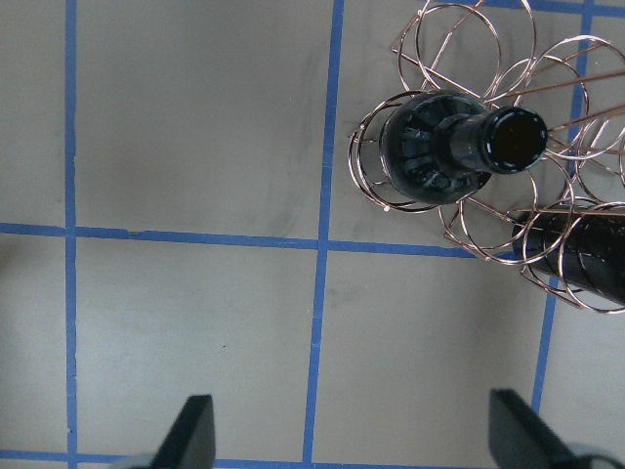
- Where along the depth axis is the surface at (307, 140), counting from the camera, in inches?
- 17.0 inches
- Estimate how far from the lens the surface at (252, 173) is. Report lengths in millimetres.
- 434 millimetres
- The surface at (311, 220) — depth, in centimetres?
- 44.2 centimetres
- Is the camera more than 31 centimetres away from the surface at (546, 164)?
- yes
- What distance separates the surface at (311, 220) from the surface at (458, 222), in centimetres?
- 14.6 centimetres
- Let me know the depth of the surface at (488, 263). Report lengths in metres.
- 0.455 metres
